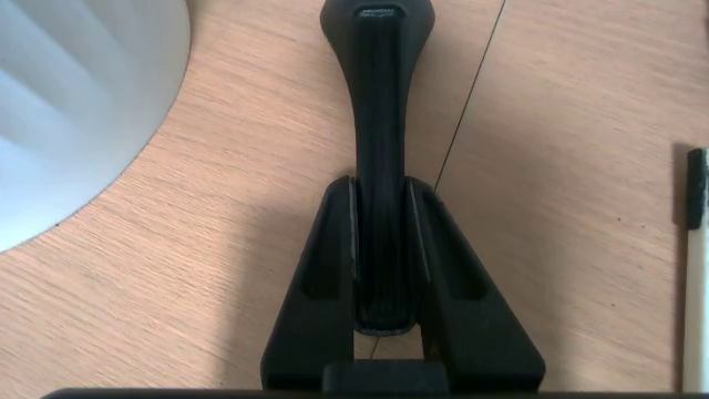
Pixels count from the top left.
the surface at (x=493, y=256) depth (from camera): 13.3 centimetres
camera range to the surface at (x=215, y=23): 16.3 centimetres
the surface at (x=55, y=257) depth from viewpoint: 13.1 centimetres
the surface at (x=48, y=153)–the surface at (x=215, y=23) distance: 8.9 centimetres
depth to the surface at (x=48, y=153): 11.2 centimetres
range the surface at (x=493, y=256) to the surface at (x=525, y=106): 6.8 centimetres
